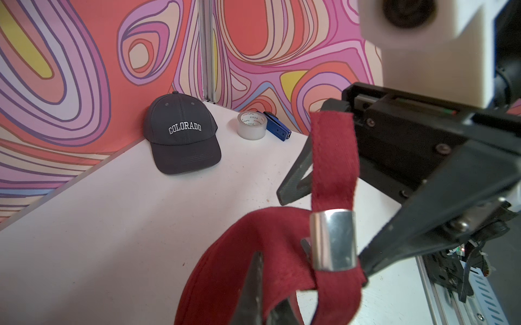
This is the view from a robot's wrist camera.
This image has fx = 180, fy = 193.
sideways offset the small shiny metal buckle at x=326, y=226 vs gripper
2.6 cm to the right
